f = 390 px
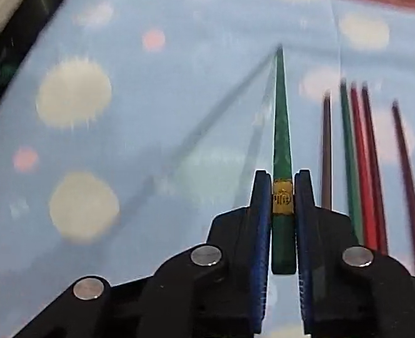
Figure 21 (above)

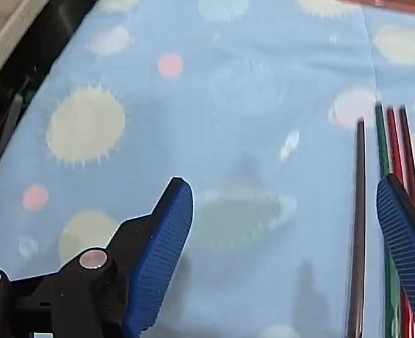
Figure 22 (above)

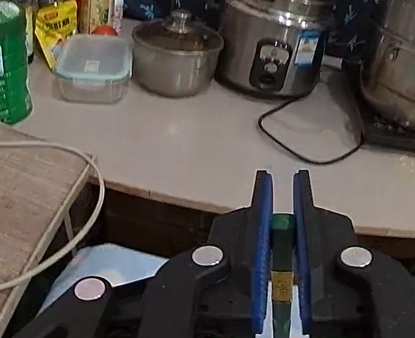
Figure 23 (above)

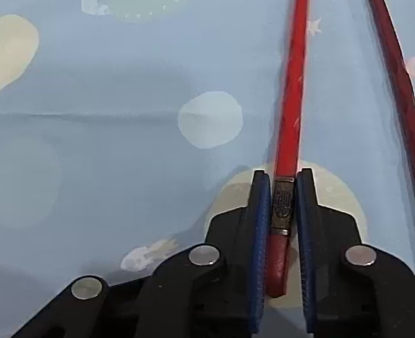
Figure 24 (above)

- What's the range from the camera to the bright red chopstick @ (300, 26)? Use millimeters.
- 153 mm
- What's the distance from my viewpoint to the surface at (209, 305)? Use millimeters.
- 78 mm
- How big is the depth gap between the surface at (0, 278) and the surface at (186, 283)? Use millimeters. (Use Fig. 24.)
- 54 mm
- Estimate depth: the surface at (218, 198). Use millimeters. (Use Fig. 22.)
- 234 mm
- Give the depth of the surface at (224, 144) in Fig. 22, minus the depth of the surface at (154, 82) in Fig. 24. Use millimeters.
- 97 mm
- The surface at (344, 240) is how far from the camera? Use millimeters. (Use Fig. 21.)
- 83 mm
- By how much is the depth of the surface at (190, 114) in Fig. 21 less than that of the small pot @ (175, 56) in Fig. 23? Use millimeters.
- 420 mm
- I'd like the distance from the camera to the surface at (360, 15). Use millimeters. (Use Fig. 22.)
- 294 mm
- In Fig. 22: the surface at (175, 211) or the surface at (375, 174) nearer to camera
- the surface at (175, 211)
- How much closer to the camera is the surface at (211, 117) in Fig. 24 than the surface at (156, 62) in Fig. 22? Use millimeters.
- 145 mm
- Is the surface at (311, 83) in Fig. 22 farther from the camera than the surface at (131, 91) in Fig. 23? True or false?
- false
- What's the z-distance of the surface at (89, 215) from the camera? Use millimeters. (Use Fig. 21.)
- 239 mm
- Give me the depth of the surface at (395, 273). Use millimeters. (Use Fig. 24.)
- 73 mm
